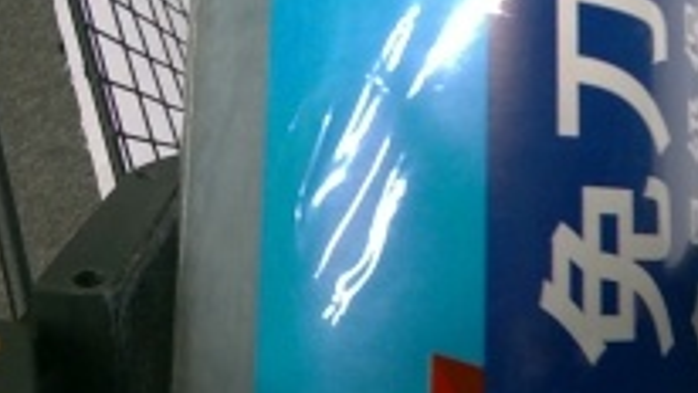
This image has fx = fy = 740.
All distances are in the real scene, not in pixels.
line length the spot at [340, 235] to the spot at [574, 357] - 2 cm.
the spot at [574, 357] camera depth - 6 cm.
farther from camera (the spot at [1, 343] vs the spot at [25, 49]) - The spot at [25, 49].
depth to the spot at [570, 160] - 6 cm.
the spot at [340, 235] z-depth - 6 cm.
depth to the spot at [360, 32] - 6 cm.
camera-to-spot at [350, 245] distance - 6 cm.
